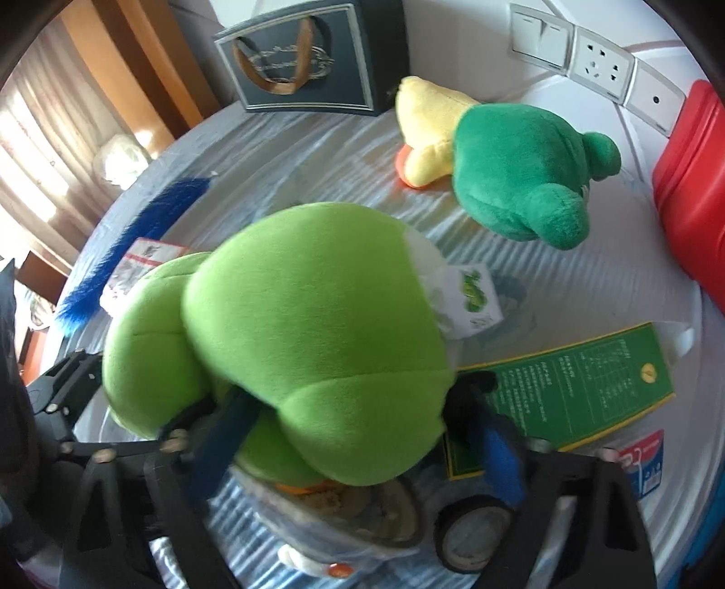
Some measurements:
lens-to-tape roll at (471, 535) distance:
123 millimetres.
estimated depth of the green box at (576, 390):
102 millimetres.
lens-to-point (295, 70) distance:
272 millimetres.
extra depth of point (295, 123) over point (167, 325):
222 millimetres.
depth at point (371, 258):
85 millimetres.
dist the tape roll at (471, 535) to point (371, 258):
179 millimetres.
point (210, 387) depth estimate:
102 millimetres.
